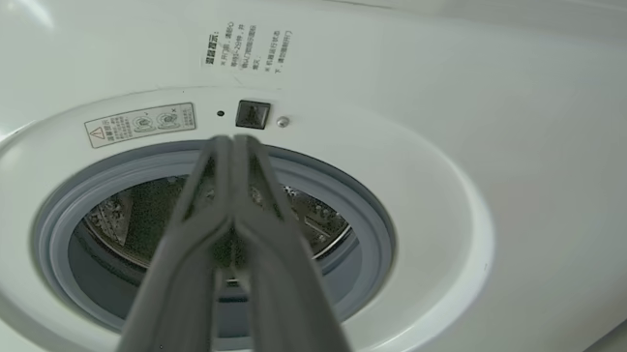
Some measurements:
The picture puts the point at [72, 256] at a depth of 448 mm.
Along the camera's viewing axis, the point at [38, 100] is 275 mm out.
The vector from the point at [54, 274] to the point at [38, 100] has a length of 238 mm.
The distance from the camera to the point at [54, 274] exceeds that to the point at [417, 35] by 162 mm.
